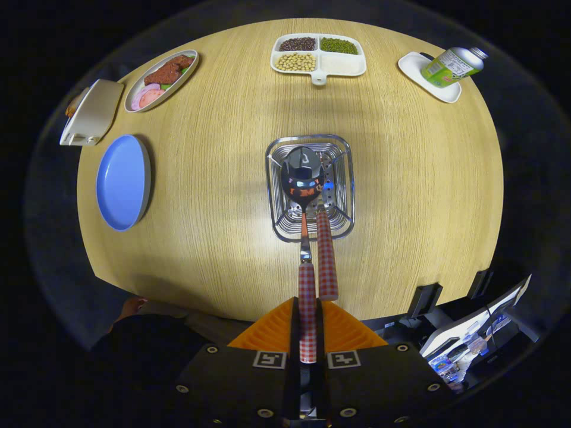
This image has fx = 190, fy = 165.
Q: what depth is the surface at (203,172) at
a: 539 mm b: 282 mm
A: b
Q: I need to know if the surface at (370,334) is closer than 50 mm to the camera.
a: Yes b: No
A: b
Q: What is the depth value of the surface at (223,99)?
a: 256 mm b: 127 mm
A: a
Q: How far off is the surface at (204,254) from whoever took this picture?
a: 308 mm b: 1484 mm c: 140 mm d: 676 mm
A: a
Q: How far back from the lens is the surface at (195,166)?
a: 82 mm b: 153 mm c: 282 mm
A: c
